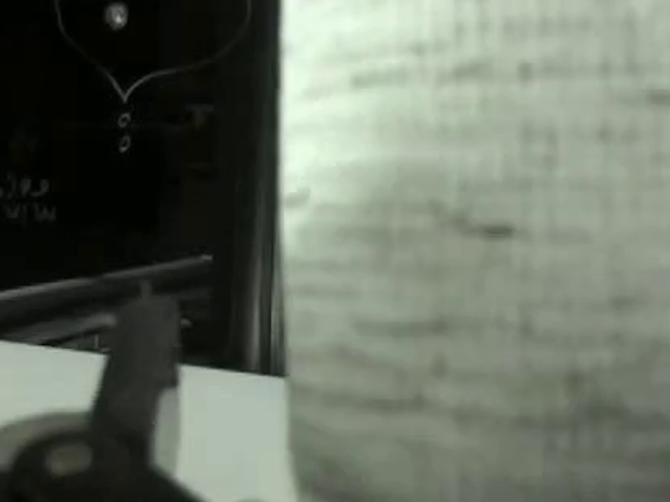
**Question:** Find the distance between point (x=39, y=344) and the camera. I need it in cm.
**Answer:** 170 cm.

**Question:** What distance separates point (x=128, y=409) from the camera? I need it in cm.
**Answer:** That's 13 cm.

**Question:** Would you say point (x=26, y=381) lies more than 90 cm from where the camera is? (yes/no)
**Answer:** Yes

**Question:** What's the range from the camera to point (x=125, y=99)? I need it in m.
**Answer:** That's 1.62 m.

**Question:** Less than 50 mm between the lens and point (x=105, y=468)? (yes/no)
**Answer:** No

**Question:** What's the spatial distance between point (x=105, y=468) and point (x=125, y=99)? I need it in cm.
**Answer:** About 154 cm apart.

